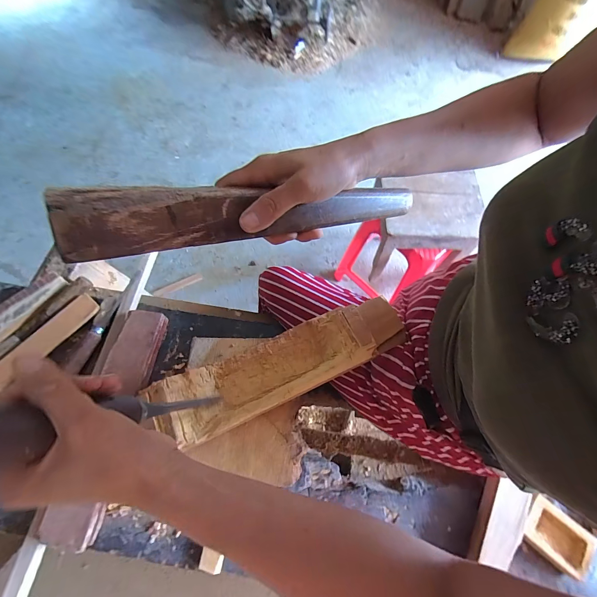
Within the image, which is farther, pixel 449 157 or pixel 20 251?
pixel 20 251

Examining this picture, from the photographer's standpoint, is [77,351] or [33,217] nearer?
[77,351]

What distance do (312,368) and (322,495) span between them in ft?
0.780

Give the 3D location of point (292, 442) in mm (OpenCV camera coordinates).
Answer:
(-8, 184, 385)

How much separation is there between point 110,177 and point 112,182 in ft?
0.180

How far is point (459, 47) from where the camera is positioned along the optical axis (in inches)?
78.76

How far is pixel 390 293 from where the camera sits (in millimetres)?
1351

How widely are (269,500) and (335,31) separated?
2.575 m

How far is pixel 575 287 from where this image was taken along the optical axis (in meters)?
0.154

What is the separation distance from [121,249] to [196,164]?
5.209 feet

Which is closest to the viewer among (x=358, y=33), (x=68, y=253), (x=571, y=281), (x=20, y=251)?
(x=571, y=281)

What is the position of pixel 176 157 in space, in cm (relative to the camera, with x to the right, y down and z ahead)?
(-65.1, -75.1, 161.1)

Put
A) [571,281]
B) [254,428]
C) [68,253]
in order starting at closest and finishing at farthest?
[571,281] < [68,253] < [254,428]

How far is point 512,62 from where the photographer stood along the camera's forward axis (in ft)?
6.200

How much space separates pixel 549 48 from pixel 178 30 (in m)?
2.391

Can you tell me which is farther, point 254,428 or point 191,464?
point 254,428

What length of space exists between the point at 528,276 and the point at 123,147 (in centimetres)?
198.8

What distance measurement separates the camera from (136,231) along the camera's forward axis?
0.216 m

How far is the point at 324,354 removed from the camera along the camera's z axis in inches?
16.27

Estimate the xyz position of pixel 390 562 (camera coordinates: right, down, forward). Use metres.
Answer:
(0.061, 0.175, 0.200)

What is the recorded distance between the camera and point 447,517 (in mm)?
478

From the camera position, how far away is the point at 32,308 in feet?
1.891

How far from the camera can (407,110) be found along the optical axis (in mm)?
1829
